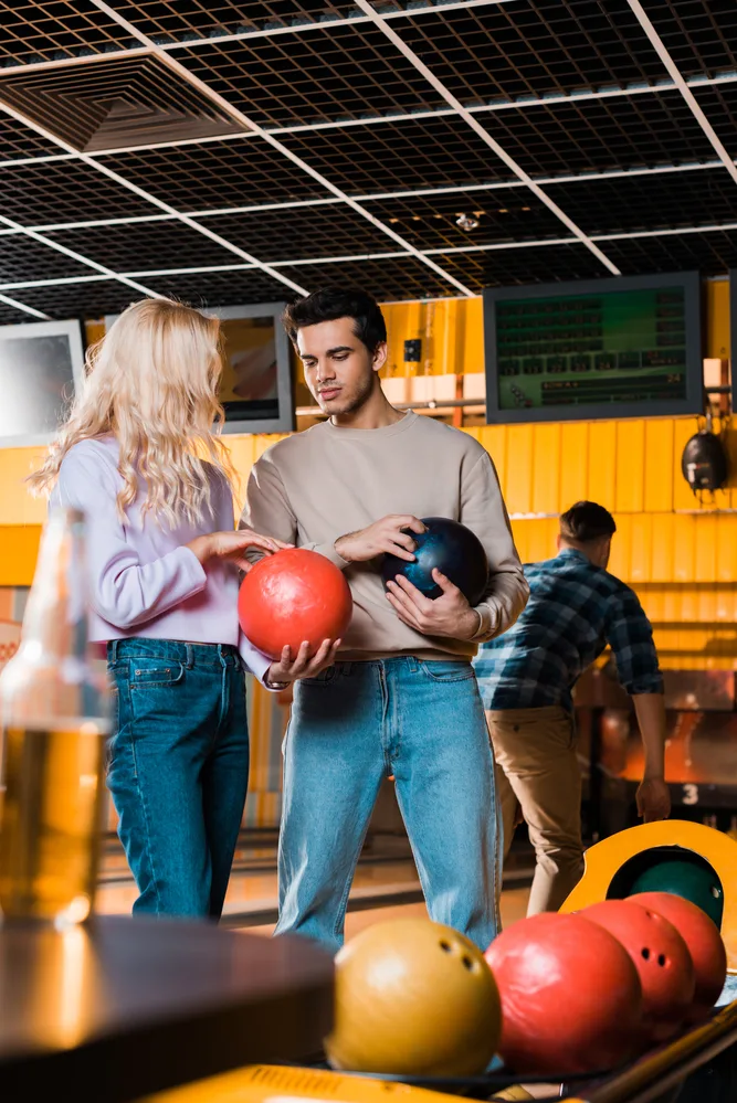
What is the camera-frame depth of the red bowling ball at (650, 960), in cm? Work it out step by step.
Opposite edges: (606, 901), (677, 1032)
Actual size across the view ≈ 19.0 cm
Apparent size = √((677 − 606)² + (1032 − 901)²) = 149 px
Focal length ≈ 1290 px
Distance from the camera = focal length × actual size ÷ apparent size = 1290 × 19.0 ÷ 149 = 164.5 cm
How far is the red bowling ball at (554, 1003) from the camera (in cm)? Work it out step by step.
Opposite edges: (562, 913), (562, 1075)
Actual size across the view ≈ 18.2 cm
Apparent size = 1075 − 913 = 162 px
Distance from the camera = focal length × actual size ÷ apparent size = 1290 × 18.2 ÷ 162 = 144.9 cm
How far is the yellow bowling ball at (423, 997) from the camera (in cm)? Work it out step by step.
Opposite edges: (334, 997), (500, 998)
Actual size across the view ≈ 17.1 cm
Apparent size = √((500 − 334)² + (998 − 997)²) = 166 px
Distance from the camera = focal length × actual size ÷ apparent size = 1290 × 17.1 ÷ 166 = 132.9 cm
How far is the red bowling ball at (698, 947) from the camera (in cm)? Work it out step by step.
Opposite edges: (642, 892), (707, 1014)
Actual size across the view ≈ 19.3 cm
Apparent size = √((707 − 642)² + (1014 − 892)²) = 138 px
Distance from the camera = focal length × actual size ÷ apparent size = 1290 × 19.3 ÷ 138 = 180.4 cm
